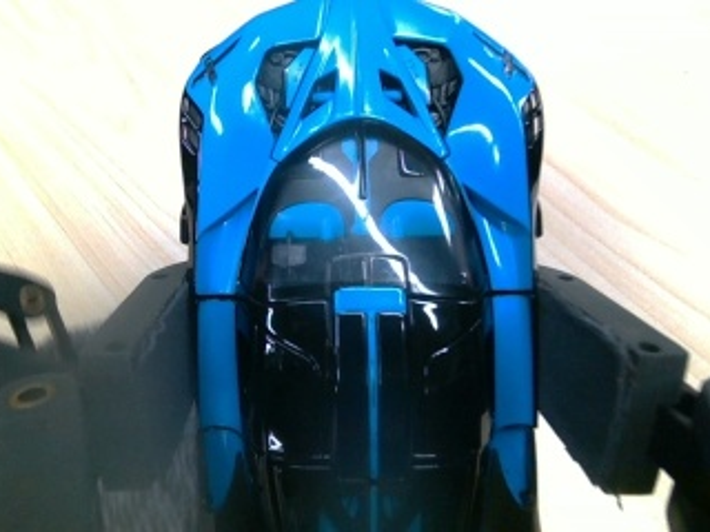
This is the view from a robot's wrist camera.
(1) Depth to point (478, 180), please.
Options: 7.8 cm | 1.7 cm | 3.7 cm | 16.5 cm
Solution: 7.8 cm
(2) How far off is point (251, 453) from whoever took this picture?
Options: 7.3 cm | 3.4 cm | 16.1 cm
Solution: 7.3 cm
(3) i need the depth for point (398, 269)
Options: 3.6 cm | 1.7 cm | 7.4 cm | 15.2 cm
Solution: 7.4 cm
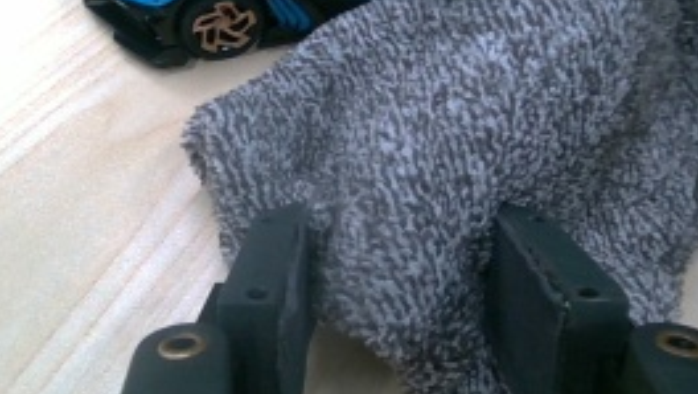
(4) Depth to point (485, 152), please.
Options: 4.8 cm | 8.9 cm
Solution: 8.9 cm
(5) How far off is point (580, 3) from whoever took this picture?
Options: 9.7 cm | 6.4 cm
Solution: 9.7 cm
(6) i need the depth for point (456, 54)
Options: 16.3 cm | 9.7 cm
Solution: 9.7 cm
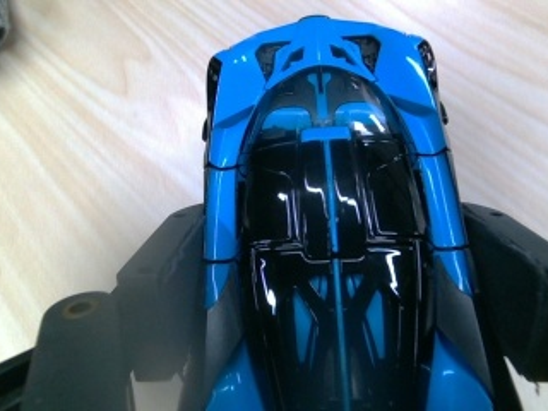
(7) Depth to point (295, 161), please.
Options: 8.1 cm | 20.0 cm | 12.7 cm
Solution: 8.1 cm
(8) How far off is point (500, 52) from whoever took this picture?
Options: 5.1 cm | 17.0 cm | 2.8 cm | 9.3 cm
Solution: 17.0 cm
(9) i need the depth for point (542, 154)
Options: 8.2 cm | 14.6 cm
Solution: 14.6 cm
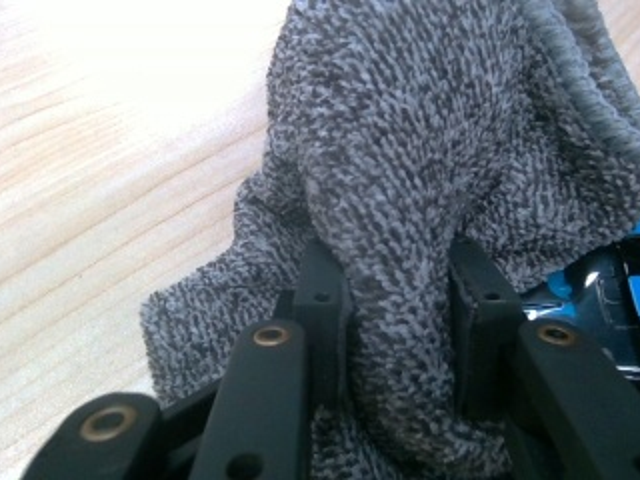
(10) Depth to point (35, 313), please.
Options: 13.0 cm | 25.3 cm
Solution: 13.0 cm
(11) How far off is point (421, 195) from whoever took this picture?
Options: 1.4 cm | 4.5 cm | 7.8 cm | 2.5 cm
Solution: 7.8 cm
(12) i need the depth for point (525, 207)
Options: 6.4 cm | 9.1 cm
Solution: 9.1 cm
